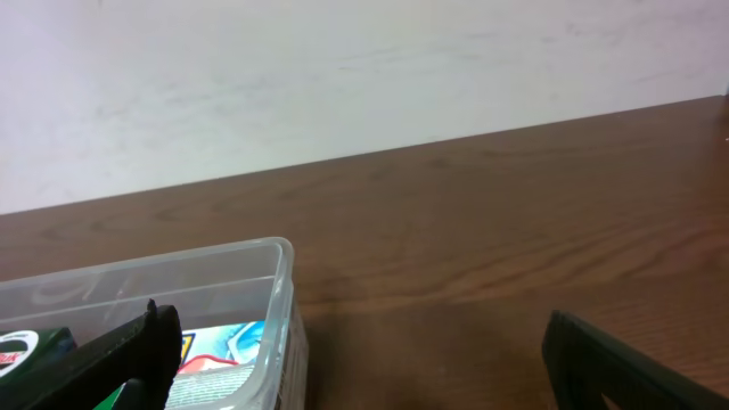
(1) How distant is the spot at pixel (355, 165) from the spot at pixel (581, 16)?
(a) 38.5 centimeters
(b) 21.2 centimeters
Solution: a
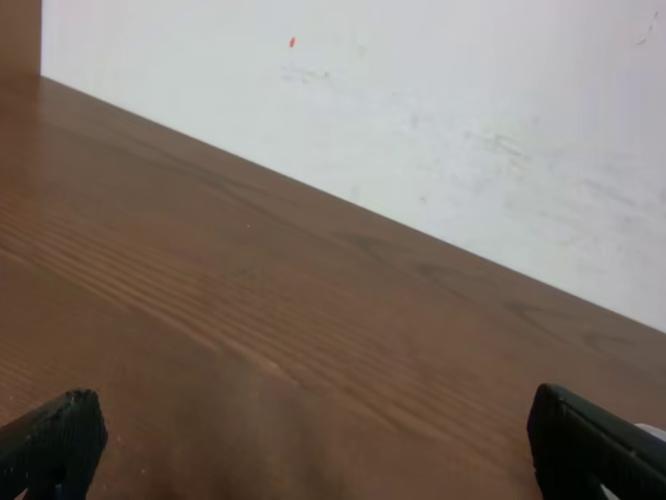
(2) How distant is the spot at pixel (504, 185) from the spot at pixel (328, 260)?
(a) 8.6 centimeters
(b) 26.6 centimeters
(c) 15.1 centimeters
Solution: b
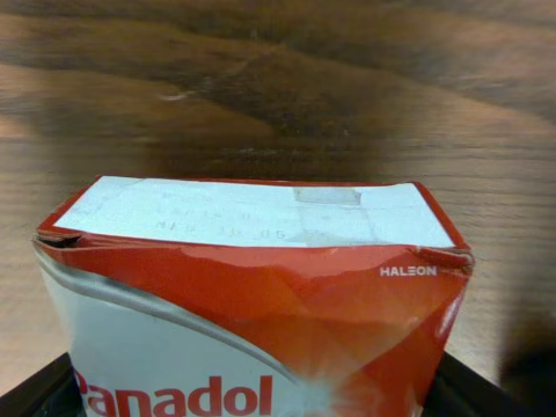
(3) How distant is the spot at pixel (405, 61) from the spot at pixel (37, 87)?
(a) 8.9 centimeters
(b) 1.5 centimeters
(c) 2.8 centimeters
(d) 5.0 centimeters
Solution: a
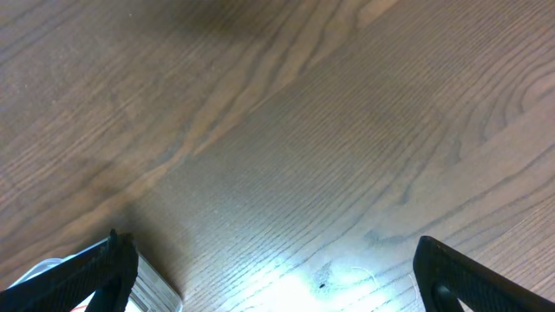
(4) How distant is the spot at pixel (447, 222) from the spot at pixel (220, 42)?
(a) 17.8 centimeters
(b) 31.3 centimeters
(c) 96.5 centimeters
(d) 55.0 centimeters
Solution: b
